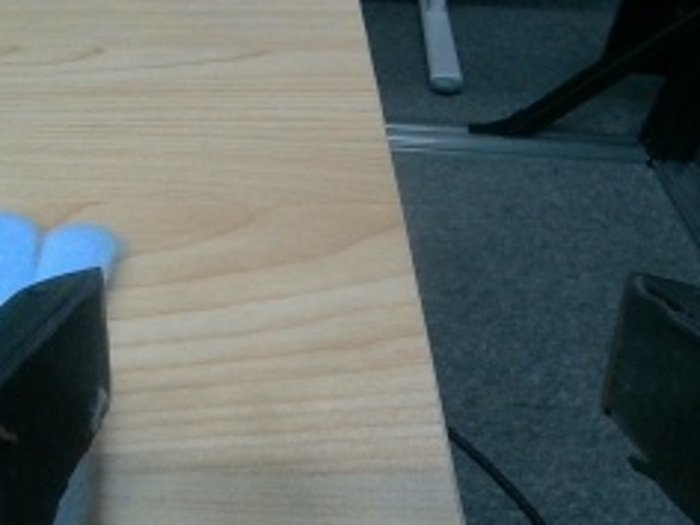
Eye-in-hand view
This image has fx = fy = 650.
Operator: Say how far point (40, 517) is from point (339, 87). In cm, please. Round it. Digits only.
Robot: 20
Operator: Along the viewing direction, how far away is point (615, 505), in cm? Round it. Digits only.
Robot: 81
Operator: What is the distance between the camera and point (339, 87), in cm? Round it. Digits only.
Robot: 24
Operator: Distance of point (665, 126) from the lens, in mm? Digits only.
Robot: 1291
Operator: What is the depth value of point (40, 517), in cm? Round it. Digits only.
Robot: 7
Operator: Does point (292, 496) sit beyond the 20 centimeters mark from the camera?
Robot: No.
